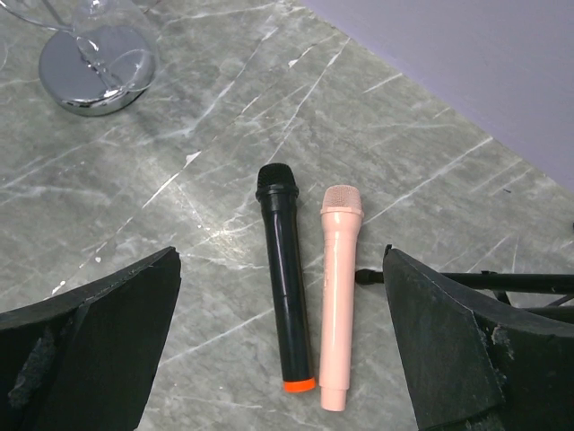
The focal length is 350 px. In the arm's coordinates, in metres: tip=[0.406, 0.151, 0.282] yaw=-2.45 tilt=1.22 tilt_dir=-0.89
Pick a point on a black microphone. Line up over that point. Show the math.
Black microphone: at (278, 192)
Spot straight below the gripper: (283, 306)
Error right in the picture ≈ -0.008 m
Error up in the picture ≈ 0.119 m
Picture right, in the arm's axes = (cos(yaw), sin(yaw)) = (cos(-2.45), sin(-2.45)) = (-0.770, -0.638)
Picture up, in the arm's axes = (-sin(yaw), cos(yaw)) = (0.638, -0.770)
Move = error right × picture right + error up × picture up = -0.008 × (-0.770, -0.638) + 0.119 × (0.638, -0.770) = (0.082, -0.087) m
Target = tip + move = (0.406, 0.151) + (0.082, -0.087) = (0.488, 0.064) m
Length of the move = √(0.082² + (-0.087)²) = 0.120 m
Lined up already (within 0.02 m)? 0.120 ≥ 0.02, so no
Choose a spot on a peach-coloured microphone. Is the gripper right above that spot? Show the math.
Peach-coloured microphone: at (342, 213)
Spot straight below the gripper: (283, 306)
Error right in the picture ≈ 0.061 m
Error up in the picture ≈ 0.097 m
Picture right, in the arm's axes = (cos(yaw), sin(yaw)) = (cos(-2.45), sin(-2.45)) = (-0.770, -0.638)
Picture up, in the arm's axes = (-sin(yaw), cos(yaw)) = (0.638, -0.770)
Move = error right × picture right + error up × picture up = 0.061 × (-0.770, -0.638) + 0.097 × (0.638, -0.770) = (0.015, -0.114) m
Target = tip + move = (0.406, 0.151) + (0.015, -0.114) = (0.421, 0.037) m
Length of the move = √(0.015² + (-0.114)²) = 0.115 m
Lined up (within 0.02 m)? 0.115 ≥ 0.02, so no
